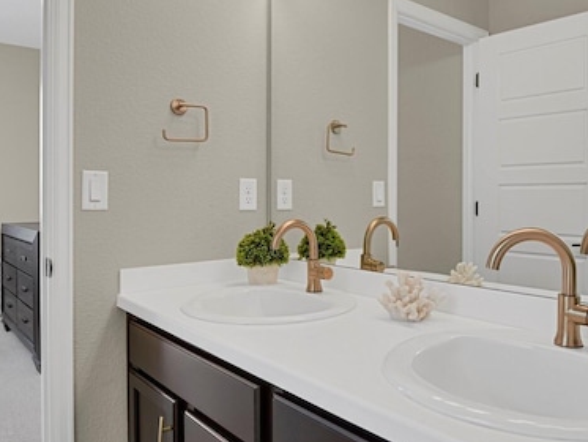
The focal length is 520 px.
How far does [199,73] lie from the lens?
183 centimetres

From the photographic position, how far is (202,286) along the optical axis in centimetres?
183

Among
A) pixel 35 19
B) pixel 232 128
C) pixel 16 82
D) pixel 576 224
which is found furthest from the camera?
pixel 16 82

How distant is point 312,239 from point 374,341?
60cm

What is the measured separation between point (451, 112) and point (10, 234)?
3935mm

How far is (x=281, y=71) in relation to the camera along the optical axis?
6.44ft

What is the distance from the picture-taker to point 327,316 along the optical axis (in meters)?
1.33

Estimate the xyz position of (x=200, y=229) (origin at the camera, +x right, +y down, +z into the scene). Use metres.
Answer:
(-0.33, 0.03, 1.87)

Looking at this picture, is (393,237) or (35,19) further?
(35,19)

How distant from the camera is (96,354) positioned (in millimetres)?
1677

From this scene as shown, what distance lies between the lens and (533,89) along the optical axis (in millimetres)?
1222

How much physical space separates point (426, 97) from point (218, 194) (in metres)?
0.83

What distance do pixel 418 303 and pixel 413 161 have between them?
0.47 m

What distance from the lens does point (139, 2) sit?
1680 mm

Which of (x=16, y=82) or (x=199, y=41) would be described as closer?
(x=199, y=41)

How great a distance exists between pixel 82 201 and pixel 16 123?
4.43m

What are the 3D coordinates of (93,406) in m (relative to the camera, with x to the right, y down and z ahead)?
(-0.62, 0.58, 1.68)

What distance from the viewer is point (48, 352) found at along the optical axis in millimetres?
1598

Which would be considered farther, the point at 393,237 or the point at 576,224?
the point at 393,237

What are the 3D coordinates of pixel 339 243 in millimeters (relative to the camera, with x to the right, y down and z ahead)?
(158, 75, 1765)

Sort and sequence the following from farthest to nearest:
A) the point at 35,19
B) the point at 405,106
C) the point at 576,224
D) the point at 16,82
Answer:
the point at 16,82 → the point at 35,19 → the point at 405,106 → the point at 576,224

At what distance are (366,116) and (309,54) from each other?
0.37 m

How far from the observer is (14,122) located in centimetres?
534
